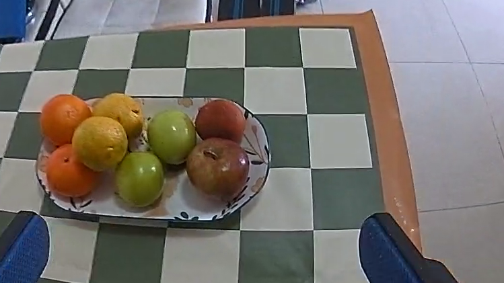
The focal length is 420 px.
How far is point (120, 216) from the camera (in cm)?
41.7
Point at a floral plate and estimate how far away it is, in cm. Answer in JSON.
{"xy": [180, 201], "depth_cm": 43.6}
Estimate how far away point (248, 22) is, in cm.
60.7
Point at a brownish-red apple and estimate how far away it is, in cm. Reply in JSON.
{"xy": [218, 165], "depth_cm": 39.9}
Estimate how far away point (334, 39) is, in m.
0.559
